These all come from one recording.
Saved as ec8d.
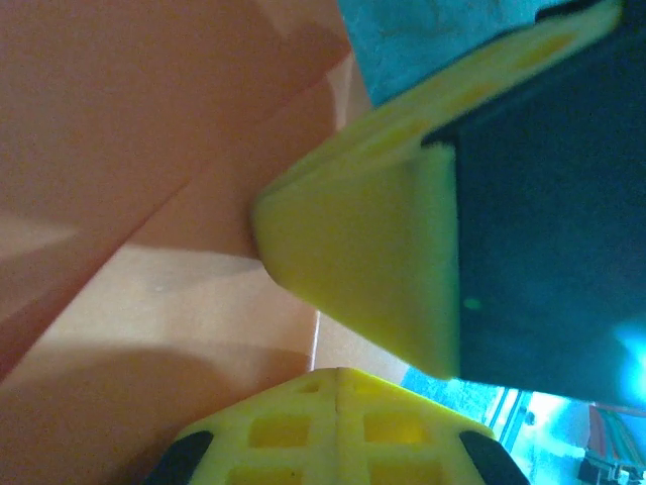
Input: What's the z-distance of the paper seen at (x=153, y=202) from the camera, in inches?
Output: 2.4 inches
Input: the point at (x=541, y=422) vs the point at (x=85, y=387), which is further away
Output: the point at (x=541, y=422)
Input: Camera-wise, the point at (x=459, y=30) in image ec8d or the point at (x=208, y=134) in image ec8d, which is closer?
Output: the point at (x=208, y=134) in image ec8d
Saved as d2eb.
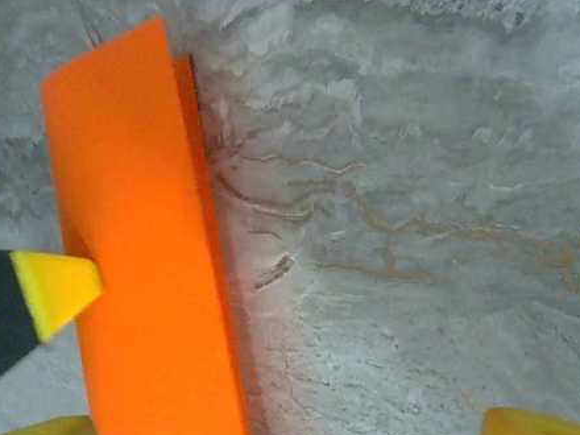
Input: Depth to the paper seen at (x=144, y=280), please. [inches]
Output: 8.2 inches
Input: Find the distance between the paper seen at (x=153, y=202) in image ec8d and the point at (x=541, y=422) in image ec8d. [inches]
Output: 14.3 inches
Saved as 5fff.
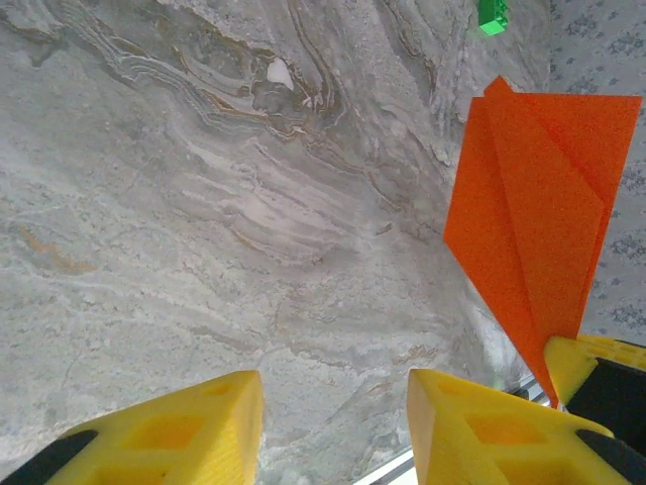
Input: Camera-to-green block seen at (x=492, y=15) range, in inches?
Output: 18.4 inches
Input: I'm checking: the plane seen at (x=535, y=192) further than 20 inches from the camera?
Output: no
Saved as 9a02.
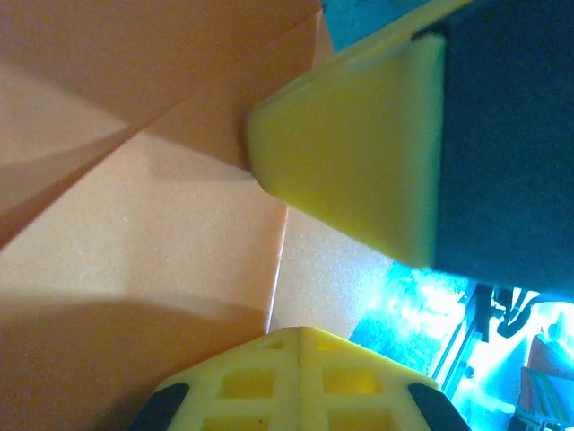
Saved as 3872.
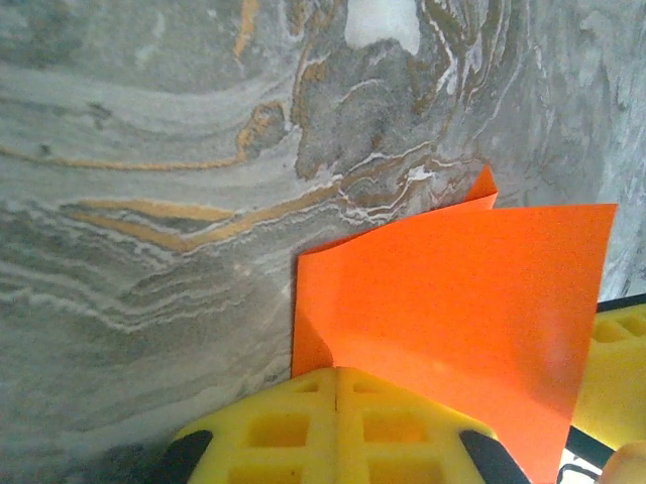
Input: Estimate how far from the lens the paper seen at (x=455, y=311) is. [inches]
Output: 4.2 inches
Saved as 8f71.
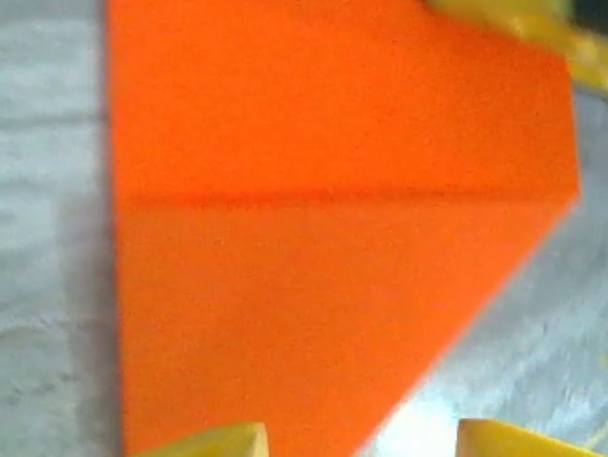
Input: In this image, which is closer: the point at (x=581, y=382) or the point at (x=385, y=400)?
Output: the point at (x=385, y=400)
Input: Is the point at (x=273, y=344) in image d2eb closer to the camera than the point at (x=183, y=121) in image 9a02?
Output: no
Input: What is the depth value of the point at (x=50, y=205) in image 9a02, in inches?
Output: 1.9 inches
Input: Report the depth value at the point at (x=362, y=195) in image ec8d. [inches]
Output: 2.1 inches
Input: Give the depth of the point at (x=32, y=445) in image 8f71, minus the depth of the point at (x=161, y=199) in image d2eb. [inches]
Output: -2.3 inches
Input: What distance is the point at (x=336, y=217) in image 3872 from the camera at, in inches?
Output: 3.0 inches
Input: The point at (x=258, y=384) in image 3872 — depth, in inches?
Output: 3.0 inches
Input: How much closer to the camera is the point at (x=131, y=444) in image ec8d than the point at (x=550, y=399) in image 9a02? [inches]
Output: 20.1 inches
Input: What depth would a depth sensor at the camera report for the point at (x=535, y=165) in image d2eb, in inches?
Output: 5.4 inches
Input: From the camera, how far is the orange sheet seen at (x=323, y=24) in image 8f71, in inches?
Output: 6.2 inches
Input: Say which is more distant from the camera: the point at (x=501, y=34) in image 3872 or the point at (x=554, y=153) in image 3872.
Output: the point at (x=554, y=153) in image 3872
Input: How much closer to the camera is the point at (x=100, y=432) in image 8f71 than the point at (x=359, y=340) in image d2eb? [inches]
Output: 1.0 inches
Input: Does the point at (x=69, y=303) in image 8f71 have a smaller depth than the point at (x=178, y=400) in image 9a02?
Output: no
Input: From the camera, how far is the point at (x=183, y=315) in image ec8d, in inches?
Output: 2.6 inches
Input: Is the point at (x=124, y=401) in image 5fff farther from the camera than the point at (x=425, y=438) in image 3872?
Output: yes
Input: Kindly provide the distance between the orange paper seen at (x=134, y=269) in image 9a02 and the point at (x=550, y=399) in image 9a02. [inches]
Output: 29.3 inches
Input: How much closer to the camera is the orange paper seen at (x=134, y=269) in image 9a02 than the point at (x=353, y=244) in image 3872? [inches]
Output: 0.9 inches
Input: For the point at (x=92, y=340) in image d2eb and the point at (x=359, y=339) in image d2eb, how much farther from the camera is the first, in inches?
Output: 1.9 inches
